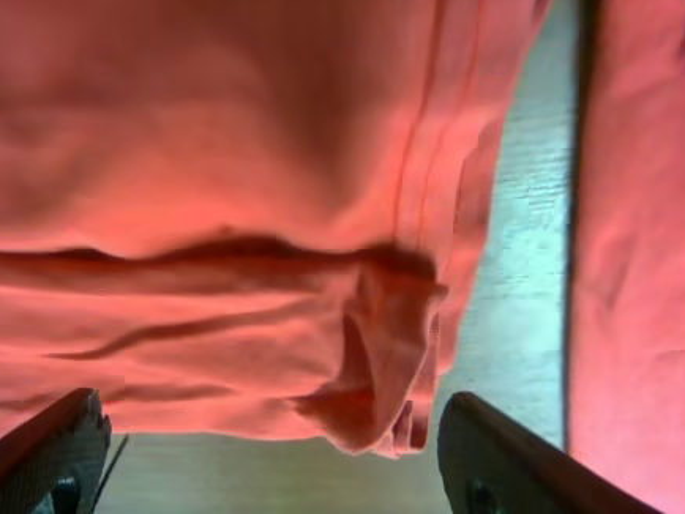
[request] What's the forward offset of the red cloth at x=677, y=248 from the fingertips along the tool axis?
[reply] Approximately 0.045 m
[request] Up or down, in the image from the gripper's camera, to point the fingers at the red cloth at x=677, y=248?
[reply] Up
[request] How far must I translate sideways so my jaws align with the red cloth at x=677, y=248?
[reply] Right by 0.104 m
